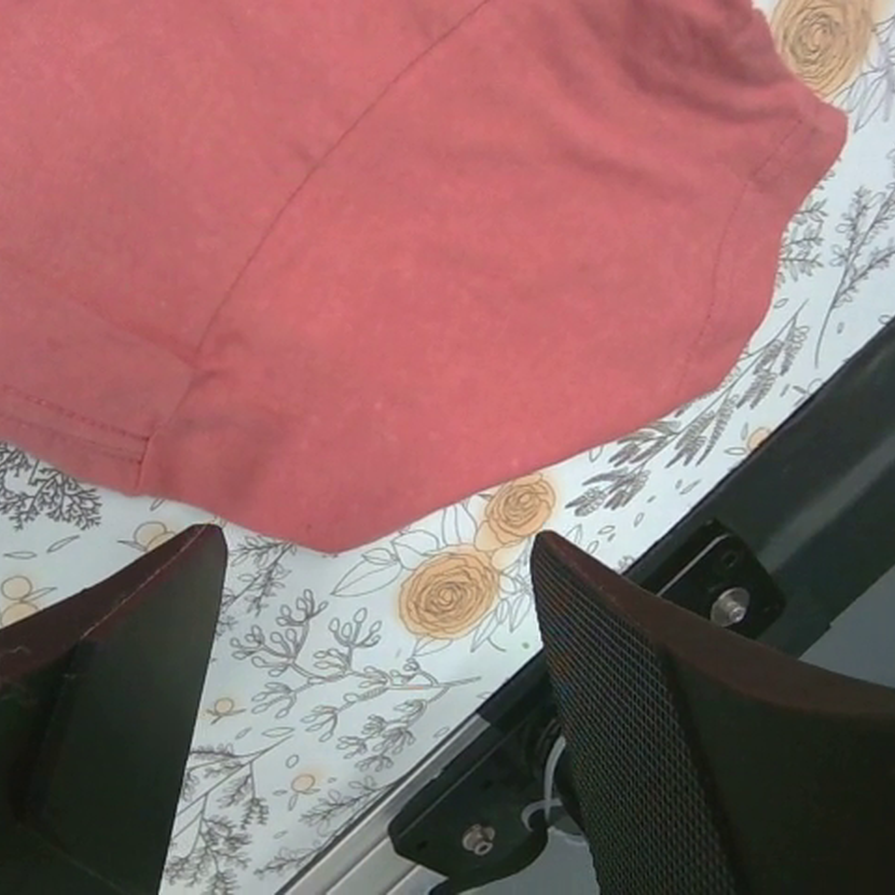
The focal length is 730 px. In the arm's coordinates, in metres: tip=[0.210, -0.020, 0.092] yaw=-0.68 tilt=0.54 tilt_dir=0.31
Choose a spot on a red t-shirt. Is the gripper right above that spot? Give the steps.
Red t-shirt: at (304, 269)
Spot straight below the gripper: (291, 407)
Gap right in the image: about 0.006 m
Gap up in the image: about 0.041 m
Image right, in the arm's axes = (cos(yaw), sin(yaw)) = (cos(-0.68), sin(-0.68)) = (0.778, -0.629)
Image up, in the arm's axes = (-sin(yaw), cos(yaw)) = (0.629, 0.778)
Move = gap right * image right + gap up * image up = 0.006 * (0.778, -0.629) + 0.041 * (0.629, 0.778) = (0.030, 0.028) m
New position = tip + move = (0.210, -0.020) + (0.030, 0.028) = (0.240, 0.008) m
Length of the move = sqrt(0.030^2 + 0.028^2) = 0.041 m
Lined up (within 0.02 m)? 0.041 >= 0.02, so no
